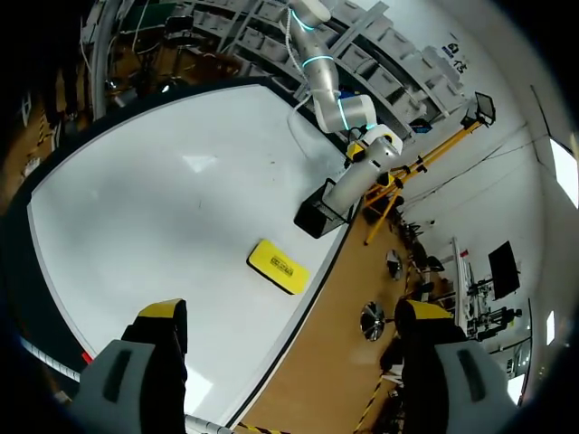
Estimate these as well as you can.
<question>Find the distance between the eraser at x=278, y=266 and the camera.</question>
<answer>32.3 cm</answer>
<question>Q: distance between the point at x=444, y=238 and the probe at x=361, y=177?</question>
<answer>310.7 cm</answer>
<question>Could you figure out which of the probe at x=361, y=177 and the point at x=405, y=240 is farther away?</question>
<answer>the point at x=405, y=240</answer>
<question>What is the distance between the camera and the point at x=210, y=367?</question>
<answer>20.5 cm</answer>
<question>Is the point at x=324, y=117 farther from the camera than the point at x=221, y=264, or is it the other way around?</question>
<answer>the point at x=324, y=117</answer>
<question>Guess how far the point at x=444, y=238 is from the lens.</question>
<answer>235.4 cm</answer>
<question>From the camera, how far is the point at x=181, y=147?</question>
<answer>33.6 cm</answer>
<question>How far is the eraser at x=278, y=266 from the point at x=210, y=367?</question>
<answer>21.1 cm</answer>
